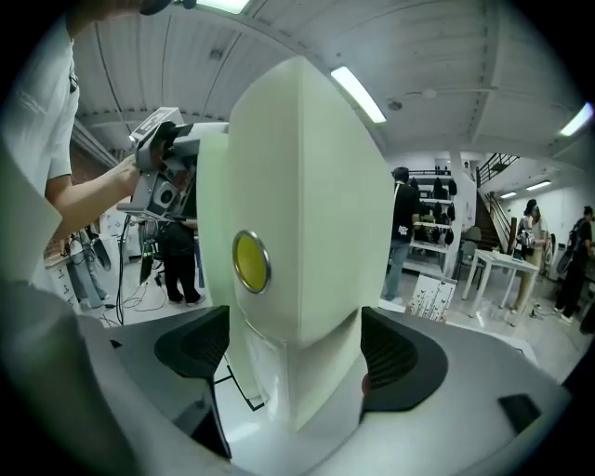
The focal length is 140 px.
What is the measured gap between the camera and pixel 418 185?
2.057 m

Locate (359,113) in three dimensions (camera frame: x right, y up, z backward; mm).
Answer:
(1005, 1954, -1646)

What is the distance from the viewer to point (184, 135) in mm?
103

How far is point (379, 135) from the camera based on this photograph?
2.227 metres

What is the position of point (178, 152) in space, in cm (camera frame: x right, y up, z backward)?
(-12.6, 9.6, -11.4)

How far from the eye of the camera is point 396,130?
211.1 centimetres

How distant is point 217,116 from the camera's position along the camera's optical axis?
1.936 meters

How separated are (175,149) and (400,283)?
111.34 inches

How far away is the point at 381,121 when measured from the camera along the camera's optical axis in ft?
5.046

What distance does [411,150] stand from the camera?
7.754 ft

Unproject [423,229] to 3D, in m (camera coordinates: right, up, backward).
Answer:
(2.322, 0.189, -2.022)

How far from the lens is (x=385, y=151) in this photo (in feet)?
9.238

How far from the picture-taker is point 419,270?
2.095 meters
